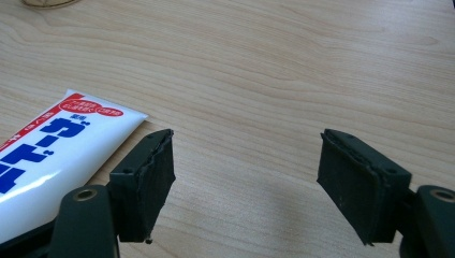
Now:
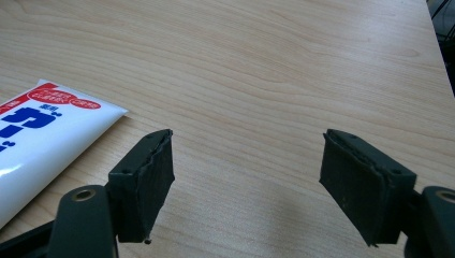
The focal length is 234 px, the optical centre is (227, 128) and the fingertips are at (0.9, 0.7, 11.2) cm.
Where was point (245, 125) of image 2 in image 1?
[258, 124]
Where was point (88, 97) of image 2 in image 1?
[111, 104]
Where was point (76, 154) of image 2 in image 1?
[104, 159]
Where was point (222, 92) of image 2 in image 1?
[235, 93]
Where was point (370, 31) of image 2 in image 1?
[385, 20]
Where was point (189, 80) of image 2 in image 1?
[203, 82]
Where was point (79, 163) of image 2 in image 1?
[108, 167]
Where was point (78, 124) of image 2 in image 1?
[105, 131]
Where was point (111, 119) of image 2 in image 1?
[133, 125]
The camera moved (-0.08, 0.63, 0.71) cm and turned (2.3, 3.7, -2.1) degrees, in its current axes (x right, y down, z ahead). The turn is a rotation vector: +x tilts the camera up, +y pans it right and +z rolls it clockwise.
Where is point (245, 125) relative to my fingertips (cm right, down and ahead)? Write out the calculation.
In image 1: (258, 124)
Lens distortion: small
With the camera's turn undone = (258, 124) rotated by (-2.3, -3.7, 2.1) degrees = (243, 134)
Shift in y = 134 − 125 = 9 px, too small to triangulate
Depth by eye ≈ 14.8 cm
Right of the camera = (x − centre x) × depth ÷ focal length = (245 − 227) × 14.8 ÷ 234 = 1.1 cm
Down from the camera = (y − centre y) × depth ÷ focal length = (125 − 128) × 14.8 ÷ 234 = -0.2 cm
Offset = (right, down, depth) − fingertips = (1.1, -0.2, 14.8) − (0.9, 0.7, 11.2) = (0.2, -0.9, 3.6) cm
Is that point where the fingertips would close? no
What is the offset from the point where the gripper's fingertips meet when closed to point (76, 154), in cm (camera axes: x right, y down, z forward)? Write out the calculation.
In image 1: (104, 159)
Lens distortion: small
With the camera's turn undone = (104, 159) rotated by (-2.3, -3.7, 2.1) degrees = (82, 165)
Shift in y = 165 − 154 = 11 px
Pixels from centre = 165 − 128 = 37 px
Depth = (focal length × move down − pixels from centre × move ahead) ÷ shift = (234 × 0.63 − 37 × 0.71) ÷ 11 = (147.42 − 26.27) ÷ 11 = 121.15 ÷ 11 = 11.0 cm
Right of the camera = (x − centre x) × depth ÷ focal length = (76 − 227) × 11.0 ÷ 234 = -7.1 cm
Down from the camera = (y − centre y) × depth ÷ focal length = (154 − 128) × 11.0 ÷ 234 = 1.2 cm
Offset = (right, down, depth) − fingertips = (-7.1, 1.2, 11.0) − (0.9, 0.7, 11.2) = (-8.0, 0.5, -0.2) cm
Is that point where the fingertips would close? no
